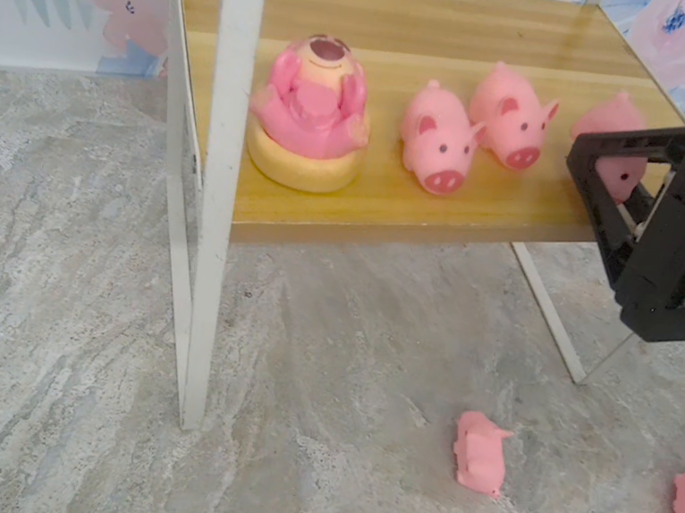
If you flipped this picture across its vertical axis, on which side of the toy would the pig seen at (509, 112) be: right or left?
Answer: Left.
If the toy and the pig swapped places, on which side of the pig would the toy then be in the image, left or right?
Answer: Right.
